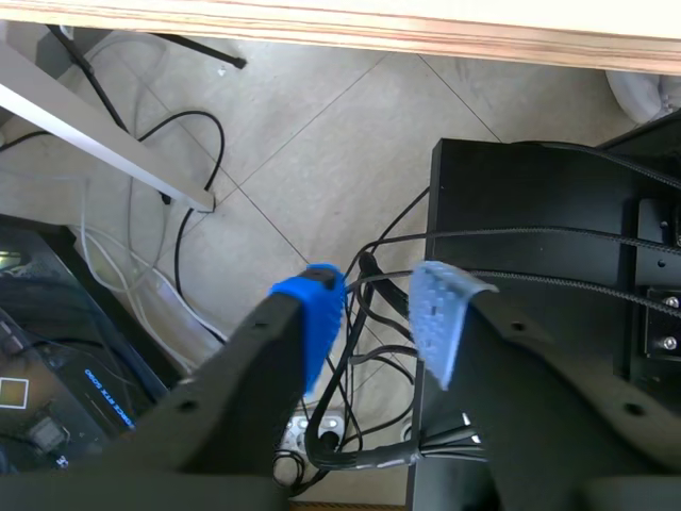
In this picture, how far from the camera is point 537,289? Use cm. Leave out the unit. 32.9
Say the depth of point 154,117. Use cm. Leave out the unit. 82.5
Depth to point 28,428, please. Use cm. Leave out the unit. 55.2
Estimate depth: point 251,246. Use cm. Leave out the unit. 81.8
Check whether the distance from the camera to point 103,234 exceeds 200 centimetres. no
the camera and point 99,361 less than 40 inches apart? yes
